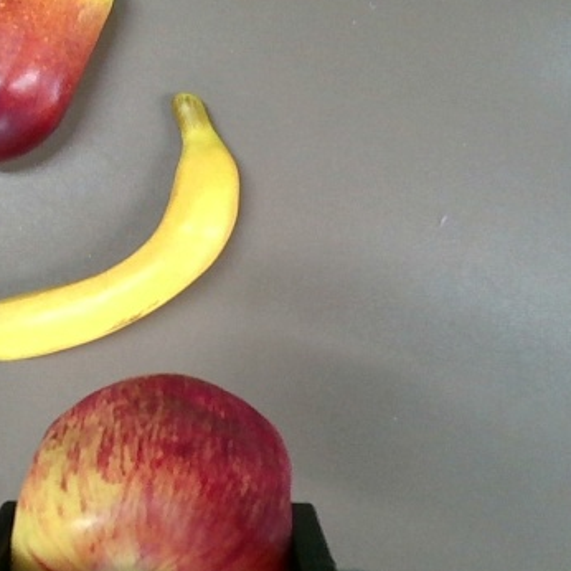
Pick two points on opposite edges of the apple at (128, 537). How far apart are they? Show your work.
True size ≈ 5.8 cm
Edges: (12, 537), (289, 537)
Size in pixels = 289 − 12 = 277 px
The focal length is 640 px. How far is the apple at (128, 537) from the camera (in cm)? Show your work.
Depth = focal length × true size ÷ size in pixels = 640 × 5.8 ÷ 277 = 13.4 cm
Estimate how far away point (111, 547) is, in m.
0.12
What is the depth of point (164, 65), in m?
0.36
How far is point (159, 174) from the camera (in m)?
0.37
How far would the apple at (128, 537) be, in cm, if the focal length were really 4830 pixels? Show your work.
Depth = focal length × true size ÷ size in pixels = 4830 × 5.8 ÷ 277 = 101.1 cm
